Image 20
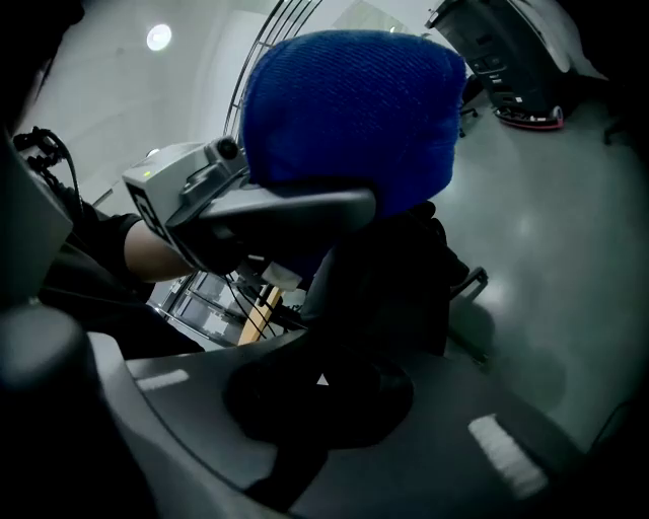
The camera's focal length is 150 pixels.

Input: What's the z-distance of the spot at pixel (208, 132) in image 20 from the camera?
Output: 2.89 meters.
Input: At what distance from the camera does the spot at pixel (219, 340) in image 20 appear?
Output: 3.13 meters.
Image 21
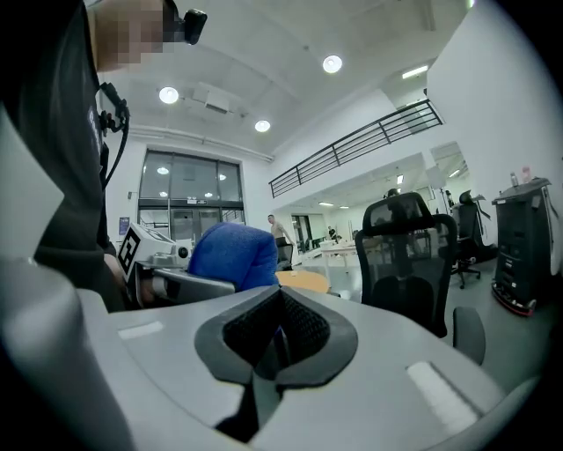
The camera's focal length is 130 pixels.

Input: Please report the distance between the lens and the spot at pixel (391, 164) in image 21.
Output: 2.64 meters.
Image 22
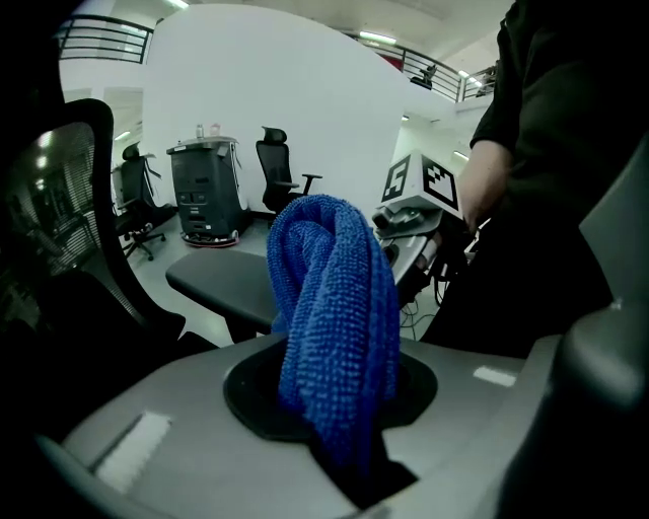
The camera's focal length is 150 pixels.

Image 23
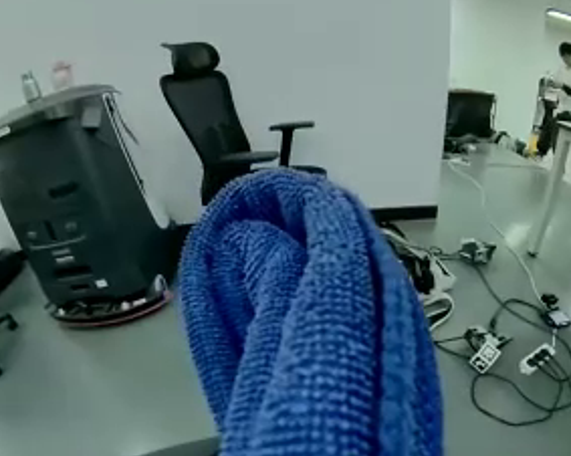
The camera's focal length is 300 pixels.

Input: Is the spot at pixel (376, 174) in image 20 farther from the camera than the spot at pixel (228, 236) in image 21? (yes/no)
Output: No.
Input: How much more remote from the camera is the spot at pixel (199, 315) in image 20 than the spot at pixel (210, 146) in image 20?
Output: 3.06 meters.
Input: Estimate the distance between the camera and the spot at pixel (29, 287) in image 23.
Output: 1.73 meters.
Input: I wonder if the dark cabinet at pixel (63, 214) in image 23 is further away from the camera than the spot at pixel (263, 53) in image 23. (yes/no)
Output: No.
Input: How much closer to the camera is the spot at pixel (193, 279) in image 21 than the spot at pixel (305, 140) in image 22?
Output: 1.32 meters.
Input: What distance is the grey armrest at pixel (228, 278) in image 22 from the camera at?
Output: 0.14 meters.
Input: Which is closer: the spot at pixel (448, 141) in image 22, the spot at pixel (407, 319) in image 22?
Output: The spot at pixel (407, 319) in image 22.
